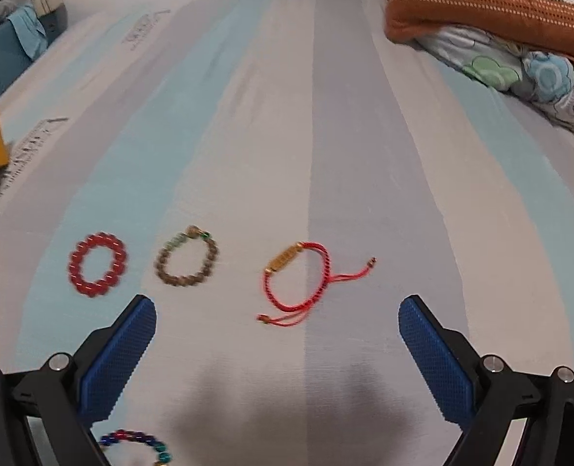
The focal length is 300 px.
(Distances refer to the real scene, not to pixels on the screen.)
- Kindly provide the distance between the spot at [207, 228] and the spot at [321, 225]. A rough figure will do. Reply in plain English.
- The 3D distance between the spot at [207, 228] and the spot at [321, 225] comes to 11 cm.
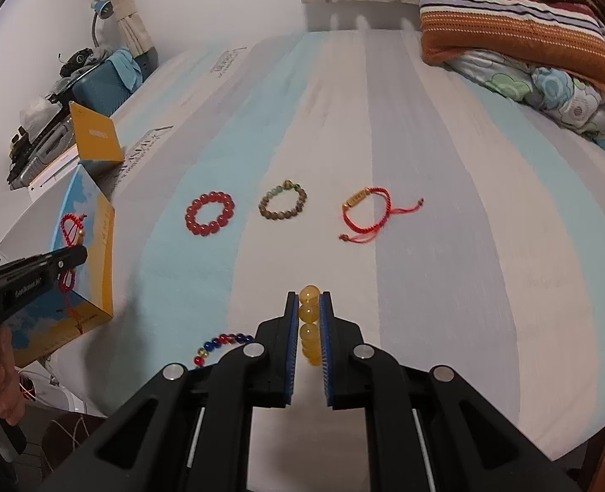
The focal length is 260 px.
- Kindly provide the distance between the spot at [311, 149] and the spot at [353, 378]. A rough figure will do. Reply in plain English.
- The 3D distance between the spot at [311, 149] and the spot at [353, 378] comes to 37 cm.
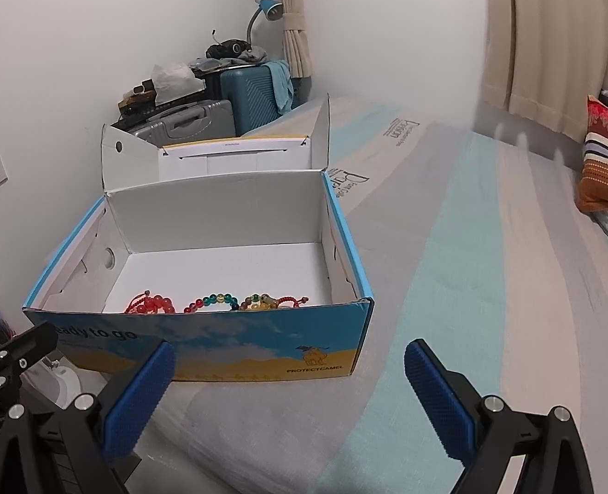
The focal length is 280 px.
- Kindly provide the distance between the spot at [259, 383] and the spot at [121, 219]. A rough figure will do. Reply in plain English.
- The 3D distance between the spot at [259, 383] and the spot at [121, 219] comes to 33 cm.
